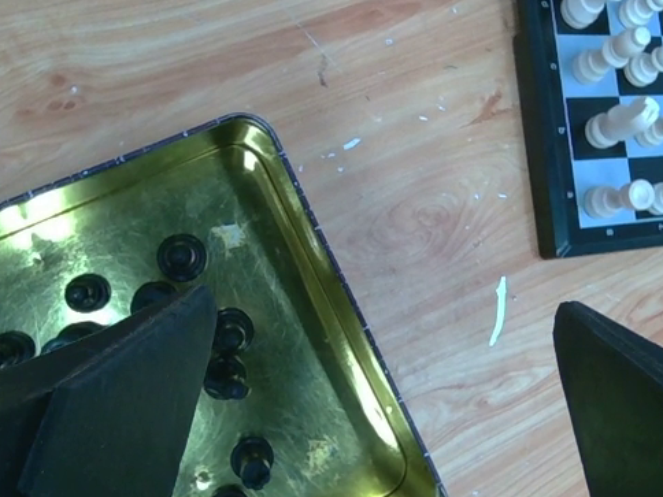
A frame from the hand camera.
In camera coordinates, the point at column 11, row 243 has a depth of 24 cm.
In camera coordinates, the point at column 23, row 43 has a depth of 25 cm.
In camera coordinates, the point at column 422, row 345 has a depth of 27 cm.
In camera coordinates, the point at column 385, row 117 has a depth of 28 cm.
In camera coordinates, the point at column 367, row 473 has a depth of 26 cm.
In camera coordinates, the point at column 623, row 112 has a depth of 27 cm.
Measured from the camera, the point at column 402, row 277 is 27 cm away.
